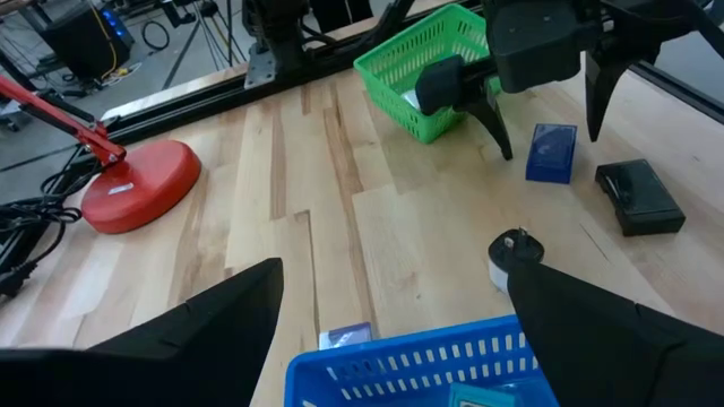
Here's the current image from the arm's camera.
the surface at [278, 256] range from camera: 33 cm.
lens-to-surface at [14, 305] distance: 38 cm.
distance from camera to the surface at [567, 114]: 36 cm.
the surface at [15, 139] depth estimate: 325 cm.
the surface at [87, 27] depth value: 344 cm.
range to the surface at [0, 159]: 302 cm.
